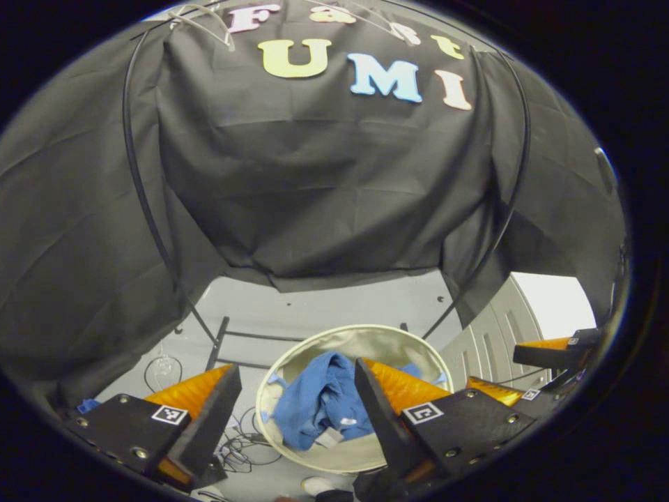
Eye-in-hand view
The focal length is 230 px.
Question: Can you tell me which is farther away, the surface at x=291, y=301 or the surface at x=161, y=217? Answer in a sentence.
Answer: The surface at x=291, y=301 is deeper.

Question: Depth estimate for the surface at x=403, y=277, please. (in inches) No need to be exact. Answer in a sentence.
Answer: It's 50 inches away.

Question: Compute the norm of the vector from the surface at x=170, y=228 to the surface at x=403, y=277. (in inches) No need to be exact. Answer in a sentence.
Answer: I get 50 inches.

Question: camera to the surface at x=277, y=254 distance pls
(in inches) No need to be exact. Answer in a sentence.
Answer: That's 42 inches.

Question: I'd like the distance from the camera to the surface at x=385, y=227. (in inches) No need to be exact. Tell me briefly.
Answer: Estimated at 41 inches.

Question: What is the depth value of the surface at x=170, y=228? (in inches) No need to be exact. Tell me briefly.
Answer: 32 inches or so.

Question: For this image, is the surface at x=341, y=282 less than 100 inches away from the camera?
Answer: Yes.

